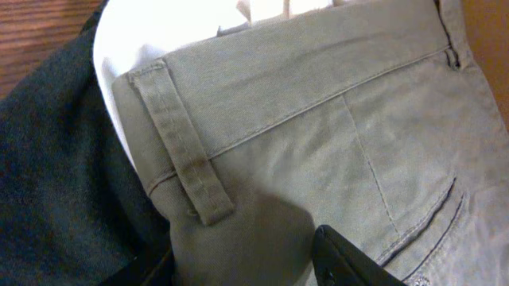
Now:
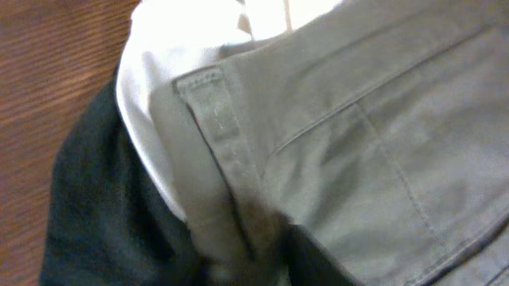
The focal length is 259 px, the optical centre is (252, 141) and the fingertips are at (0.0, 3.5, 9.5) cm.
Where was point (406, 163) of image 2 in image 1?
[374, 156]
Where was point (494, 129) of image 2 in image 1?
[432, 138]
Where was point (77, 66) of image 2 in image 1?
[28, 10]
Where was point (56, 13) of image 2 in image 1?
out of view
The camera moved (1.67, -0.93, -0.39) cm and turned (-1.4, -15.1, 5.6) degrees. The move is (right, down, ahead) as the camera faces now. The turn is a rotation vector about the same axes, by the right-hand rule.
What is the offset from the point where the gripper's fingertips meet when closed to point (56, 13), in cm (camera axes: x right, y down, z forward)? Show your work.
Match in image 1: out of view, so can't triangulate
Depth by eye ≈ 12.9 cm
Right of the camera ≈ -9.9 cm
Down from the camera ≈ -6.5 cm
Offset = (right, down, depth) − fingertips = (-9.9, -6.5, 12.9) − (0.0, 3.5, 9.5) = (-9.9, -10.0, 3.4) cm
Would the fingertips close on that exact spot? no
